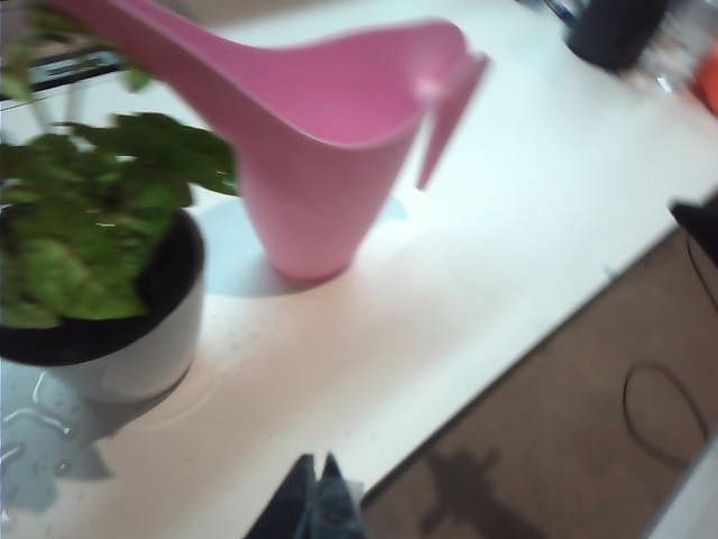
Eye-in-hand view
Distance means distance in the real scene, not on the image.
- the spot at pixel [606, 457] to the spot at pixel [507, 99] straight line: 79.5 centimeters
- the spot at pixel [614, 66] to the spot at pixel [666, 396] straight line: 79.4 centimeters
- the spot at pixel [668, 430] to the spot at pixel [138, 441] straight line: 117.6 centimeters
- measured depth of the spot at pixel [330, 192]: 34.6 centimeters
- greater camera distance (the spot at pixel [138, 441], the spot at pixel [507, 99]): the spot at pixel [507, 99]
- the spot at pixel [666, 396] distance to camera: 121.3 centimeters
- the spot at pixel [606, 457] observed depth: 109.1 centimeters
